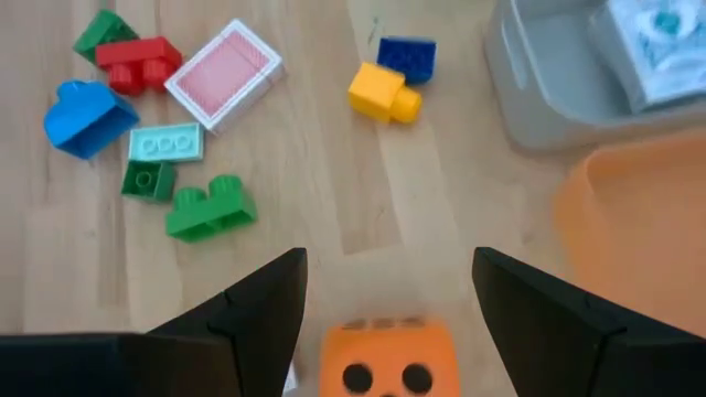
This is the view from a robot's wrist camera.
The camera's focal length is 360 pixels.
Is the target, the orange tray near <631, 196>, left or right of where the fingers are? right
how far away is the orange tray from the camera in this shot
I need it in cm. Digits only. 27.9
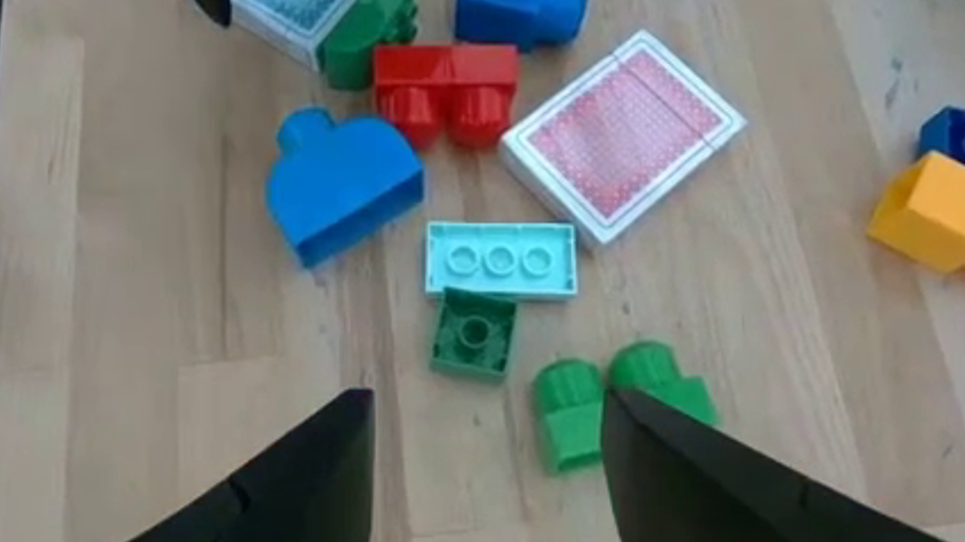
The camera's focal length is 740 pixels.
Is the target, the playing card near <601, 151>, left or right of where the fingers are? right
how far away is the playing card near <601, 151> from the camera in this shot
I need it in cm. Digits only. 32.3
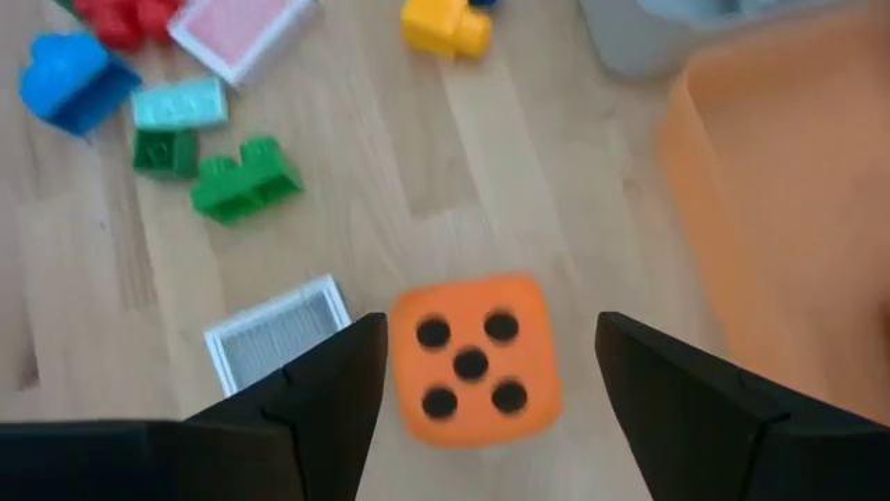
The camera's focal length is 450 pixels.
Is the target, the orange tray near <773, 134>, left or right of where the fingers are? right
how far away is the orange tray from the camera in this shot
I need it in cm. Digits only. 29.4
